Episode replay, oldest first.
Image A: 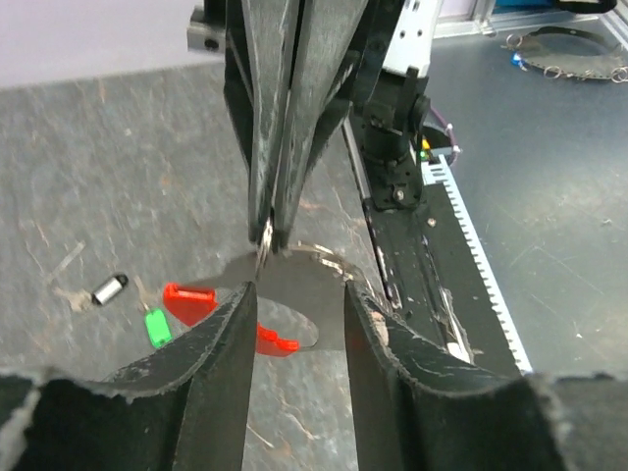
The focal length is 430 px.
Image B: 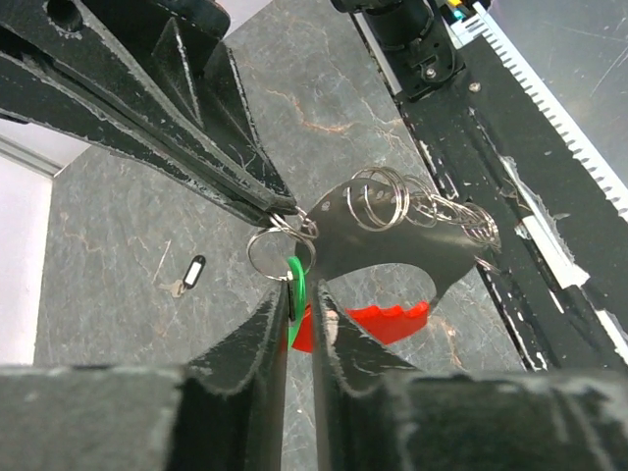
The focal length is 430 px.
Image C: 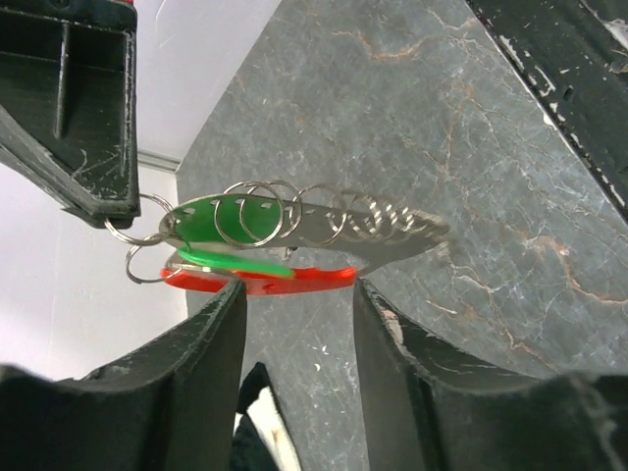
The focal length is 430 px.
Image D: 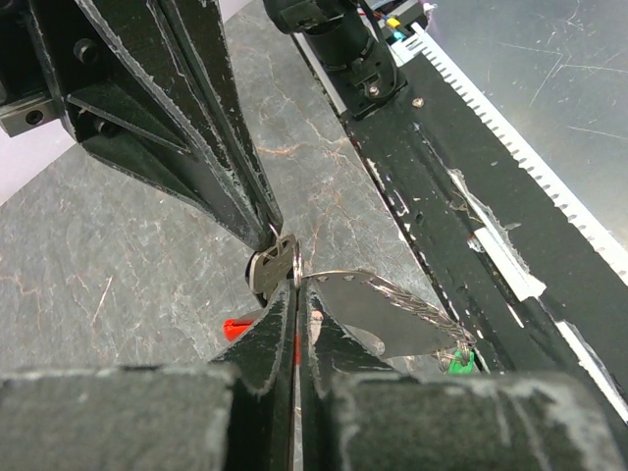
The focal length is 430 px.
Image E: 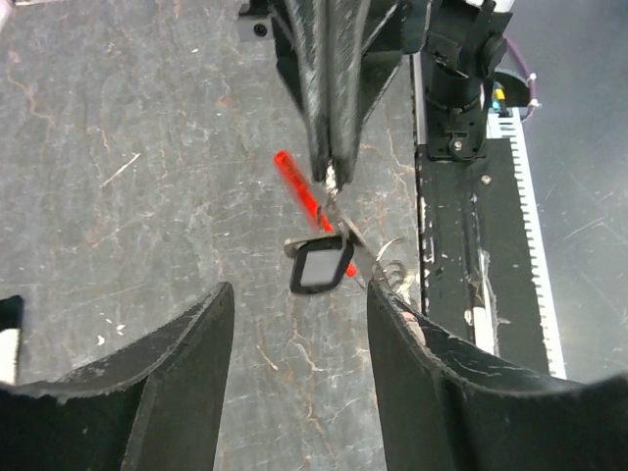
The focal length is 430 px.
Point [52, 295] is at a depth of 49.3 centimetres.
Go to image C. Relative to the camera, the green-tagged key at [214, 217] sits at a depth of 14.7 centimetres.
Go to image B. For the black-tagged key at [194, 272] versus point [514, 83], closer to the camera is point [514, 83].
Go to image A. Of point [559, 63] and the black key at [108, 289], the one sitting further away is point [559, 63].
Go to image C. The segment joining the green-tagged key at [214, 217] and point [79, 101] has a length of 6.6 centimetres.
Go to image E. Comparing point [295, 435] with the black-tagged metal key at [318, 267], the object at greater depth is point [295, 435].
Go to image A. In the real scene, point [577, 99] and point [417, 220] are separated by 35.7 centimetres, point to point.
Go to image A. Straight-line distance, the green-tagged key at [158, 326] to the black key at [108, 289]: 8.2 centimetres.
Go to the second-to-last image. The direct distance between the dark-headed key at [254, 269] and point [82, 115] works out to 8.0 centimetres.
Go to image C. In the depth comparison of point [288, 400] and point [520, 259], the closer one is point [520, 259].
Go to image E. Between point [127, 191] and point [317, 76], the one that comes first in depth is point [317, 76].
